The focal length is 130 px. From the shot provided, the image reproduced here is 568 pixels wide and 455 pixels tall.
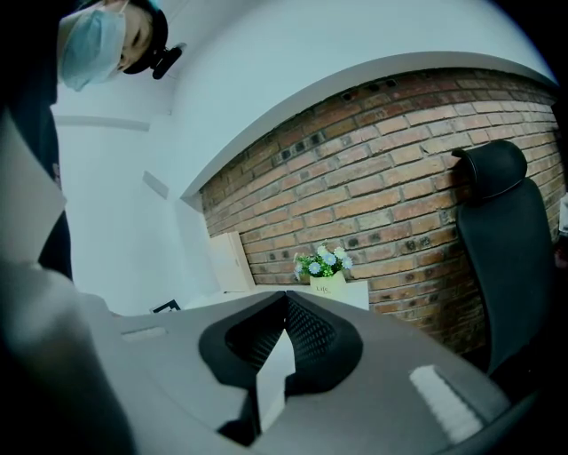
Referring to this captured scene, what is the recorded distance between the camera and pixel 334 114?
399 millimetres

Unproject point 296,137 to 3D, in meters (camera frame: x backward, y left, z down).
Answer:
(-0.485, -0.043, -0.357)

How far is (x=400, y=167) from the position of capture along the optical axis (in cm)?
33.2

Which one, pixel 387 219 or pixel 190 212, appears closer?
pixel 387 219

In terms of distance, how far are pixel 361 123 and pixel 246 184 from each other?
22.11 inches

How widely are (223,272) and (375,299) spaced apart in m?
0.74

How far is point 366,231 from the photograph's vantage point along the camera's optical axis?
41.8cm

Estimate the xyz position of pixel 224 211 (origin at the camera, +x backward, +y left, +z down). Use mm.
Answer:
(-756, 365, -83)

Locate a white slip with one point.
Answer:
(273,378)

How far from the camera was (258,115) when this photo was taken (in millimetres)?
389

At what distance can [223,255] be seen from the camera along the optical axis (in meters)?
0.66

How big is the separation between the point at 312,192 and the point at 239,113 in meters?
0.44

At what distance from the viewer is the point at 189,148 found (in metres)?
0.62

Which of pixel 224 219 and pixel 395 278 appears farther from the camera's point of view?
pixel 224 219

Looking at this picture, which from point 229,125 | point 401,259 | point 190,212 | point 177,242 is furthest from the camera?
point 190,212

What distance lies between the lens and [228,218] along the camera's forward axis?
74.6cm

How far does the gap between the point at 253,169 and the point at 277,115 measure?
0.902 feet

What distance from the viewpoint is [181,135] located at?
67.2cm
